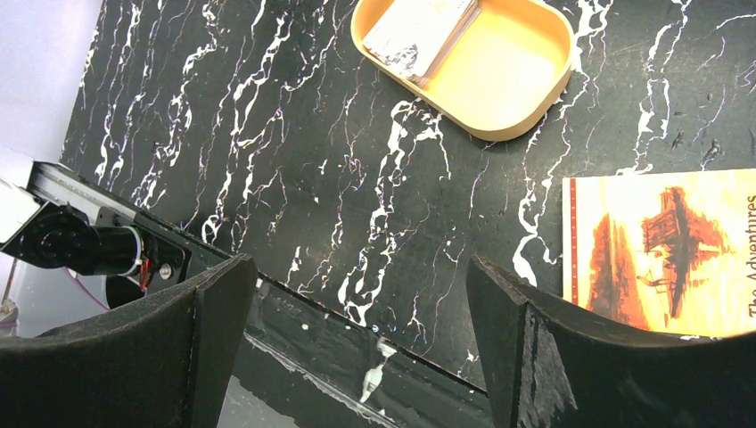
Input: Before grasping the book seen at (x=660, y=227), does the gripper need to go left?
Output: nope
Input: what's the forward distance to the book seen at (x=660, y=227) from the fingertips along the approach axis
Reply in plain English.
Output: In the gripper's forward direction, the gap from the tips to the book seen at (x=660, y=227) measures 2.9 inches.
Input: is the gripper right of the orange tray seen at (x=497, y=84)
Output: nope
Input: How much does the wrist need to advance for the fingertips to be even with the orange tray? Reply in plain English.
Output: Counting only the direction the gripper points, the orange tray is ahead of the jaw tips by 8.4 inches.
